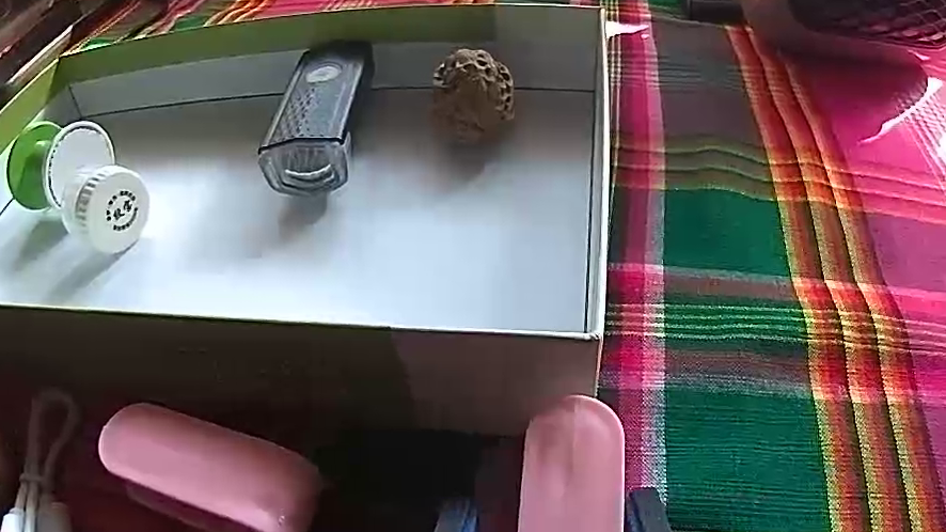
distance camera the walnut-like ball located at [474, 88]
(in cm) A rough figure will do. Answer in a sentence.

The distance between the lens and the walnut-like ball located at [474, 88] is 19 cm.

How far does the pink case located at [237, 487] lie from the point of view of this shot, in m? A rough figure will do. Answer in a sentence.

The camera is separated from the pink case located at [237, 487] by 0.11 m.

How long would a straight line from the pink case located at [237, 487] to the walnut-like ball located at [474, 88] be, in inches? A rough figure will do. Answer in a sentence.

In the real scene, the pink case located at [237, 487] and the walnut-like ball located at [474, 88] are separated by 5 in, point to point.

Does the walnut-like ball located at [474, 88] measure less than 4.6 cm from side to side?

yes

